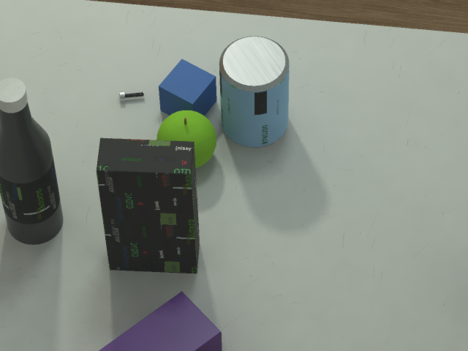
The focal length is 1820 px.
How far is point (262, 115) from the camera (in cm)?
194.4
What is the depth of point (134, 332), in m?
1.81
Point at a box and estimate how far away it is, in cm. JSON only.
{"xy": [149, 205], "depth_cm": 180.1}
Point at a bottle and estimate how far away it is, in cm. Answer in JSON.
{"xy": [26, 170], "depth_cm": 181.5}
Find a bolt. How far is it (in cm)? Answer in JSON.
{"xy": [129, 95], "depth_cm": 202.8}
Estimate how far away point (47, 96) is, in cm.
203.9
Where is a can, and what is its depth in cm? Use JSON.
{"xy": [254, 91], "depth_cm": 190.7}
